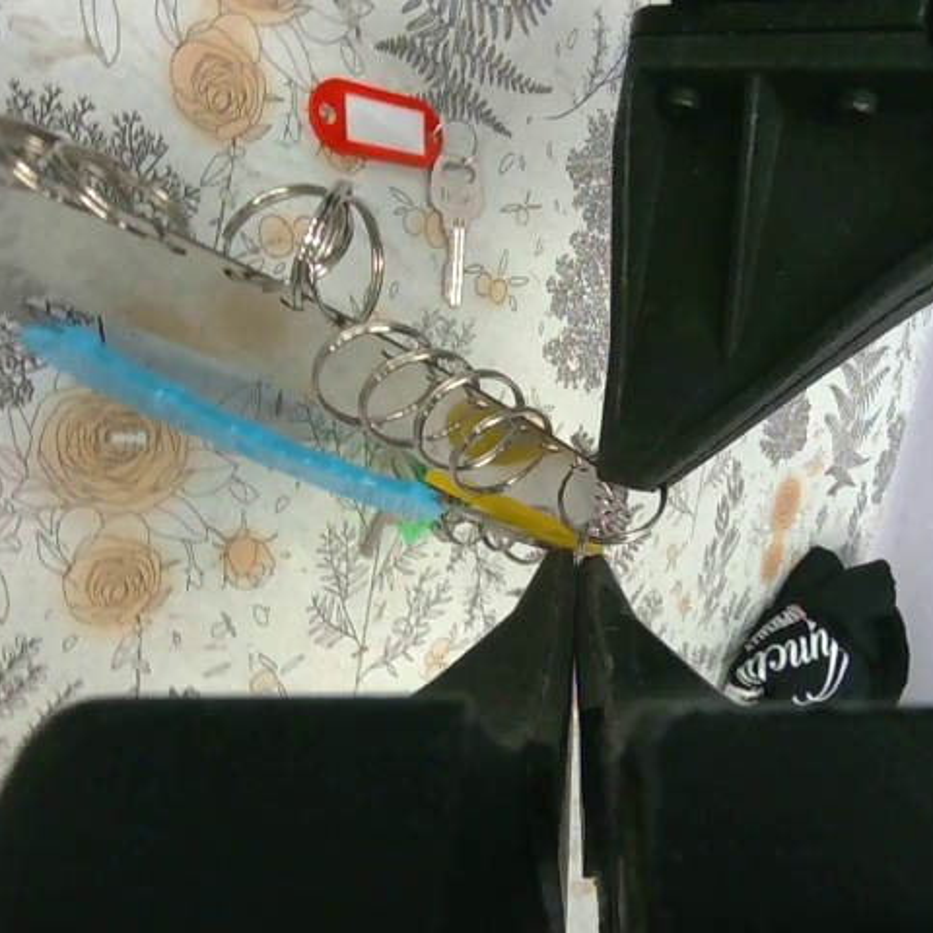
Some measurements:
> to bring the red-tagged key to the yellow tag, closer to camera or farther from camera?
closer
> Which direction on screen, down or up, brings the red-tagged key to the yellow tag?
down
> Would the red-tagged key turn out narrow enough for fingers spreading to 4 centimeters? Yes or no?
yes
